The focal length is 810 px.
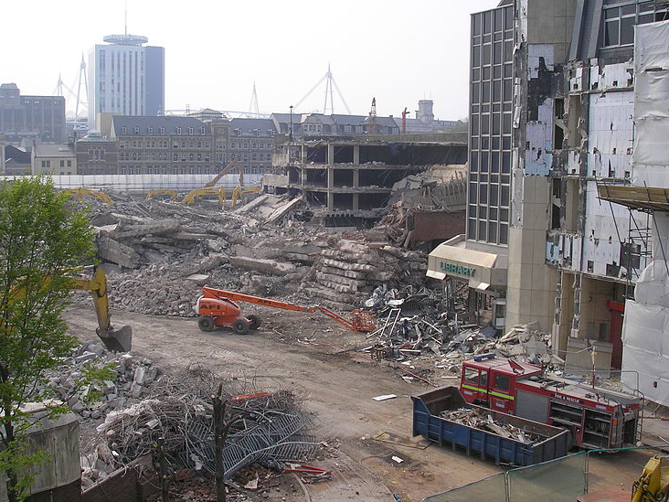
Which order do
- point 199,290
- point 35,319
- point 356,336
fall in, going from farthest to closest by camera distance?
point 199,290, point 356,336, point 35,319

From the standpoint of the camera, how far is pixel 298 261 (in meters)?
41.7

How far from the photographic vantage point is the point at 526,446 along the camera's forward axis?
17.8 m

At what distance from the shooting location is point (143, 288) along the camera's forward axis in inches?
1479

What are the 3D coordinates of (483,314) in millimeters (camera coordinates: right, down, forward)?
(5795, 2462, 31468)

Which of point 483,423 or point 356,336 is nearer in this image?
point 483,423

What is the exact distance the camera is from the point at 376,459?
19.0 meters

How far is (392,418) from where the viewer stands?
2191 centimetres

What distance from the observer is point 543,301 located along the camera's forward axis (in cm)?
2808

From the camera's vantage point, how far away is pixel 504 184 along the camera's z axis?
30396 mm

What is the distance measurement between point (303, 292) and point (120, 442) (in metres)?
20.9

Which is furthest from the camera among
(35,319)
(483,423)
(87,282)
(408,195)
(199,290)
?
(408,195)

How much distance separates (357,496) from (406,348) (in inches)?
485

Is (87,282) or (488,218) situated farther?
(488,218)

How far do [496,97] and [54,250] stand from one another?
833 inches

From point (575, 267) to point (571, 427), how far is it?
339 inches

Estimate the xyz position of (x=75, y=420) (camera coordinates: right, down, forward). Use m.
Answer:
(-4.90, 3.20, 15.17)

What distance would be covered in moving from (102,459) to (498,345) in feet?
48.9

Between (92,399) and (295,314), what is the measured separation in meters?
21.5

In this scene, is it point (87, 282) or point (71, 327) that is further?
point (71, 327)

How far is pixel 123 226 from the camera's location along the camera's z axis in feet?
141

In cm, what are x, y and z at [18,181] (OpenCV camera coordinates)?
(-519, -114, 1319)

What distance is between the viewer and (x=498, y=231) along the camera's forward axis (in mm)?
30805
